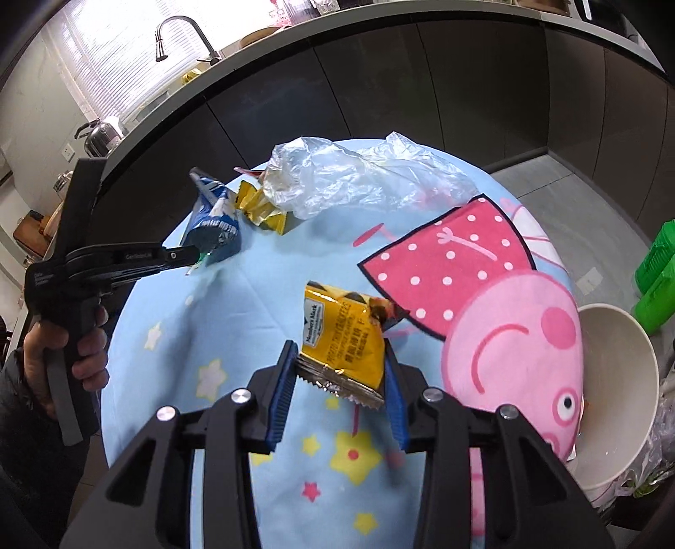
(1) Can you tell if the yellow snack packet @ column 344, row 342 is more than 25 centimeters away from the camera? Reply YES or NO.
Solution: NO.
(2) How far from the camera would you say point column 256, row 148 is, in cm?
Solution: Approx. 69.6 centimeters.
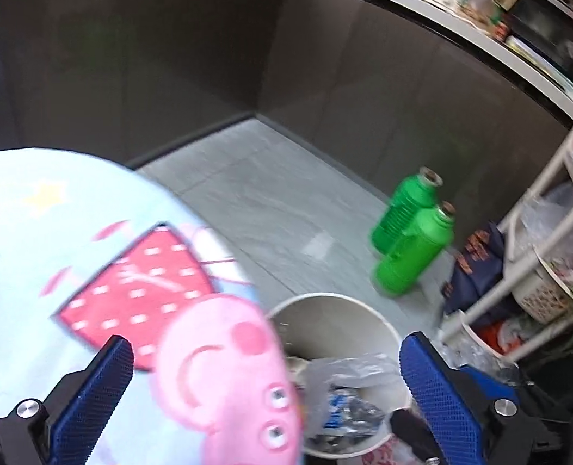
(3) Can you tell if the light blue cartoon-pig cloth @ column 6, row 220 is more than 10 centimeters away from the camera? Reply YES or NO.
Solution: YES.
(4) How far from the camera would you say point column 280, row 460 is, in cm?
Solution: Approx. 18.1 centimeters.
